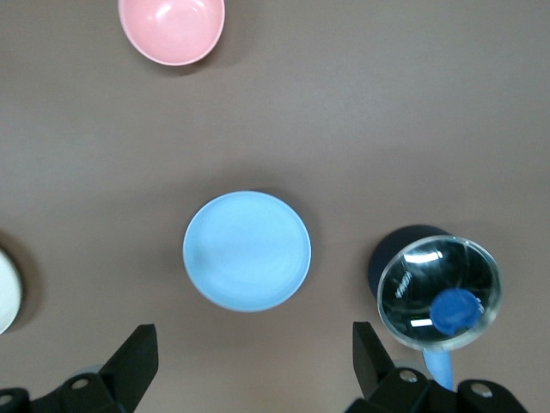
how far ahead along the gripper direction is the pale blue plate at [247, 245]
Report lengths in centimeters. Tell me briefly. 36.8 centimeters from the fingertips.
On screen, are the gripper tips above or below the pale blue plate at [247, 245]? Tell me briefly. The gripper tips appear below the pale blue plate at [247, 245] in the camera image.
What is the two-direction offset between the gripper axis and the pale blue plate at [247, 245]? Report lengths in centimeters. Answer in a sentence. To line the gripper up with the pale blue plate at [247, 245] in its own frame, it should move 3.4 centimeters to the left and 4.3 centimeters down.
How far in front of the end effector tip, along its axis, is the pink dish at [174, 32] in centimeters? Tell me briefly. About 33.2 centimeters.
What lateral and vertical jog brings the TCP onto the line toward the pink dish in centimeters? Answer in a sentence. Shift 12.9 centimeters to the left and 26.8 centimeters up.
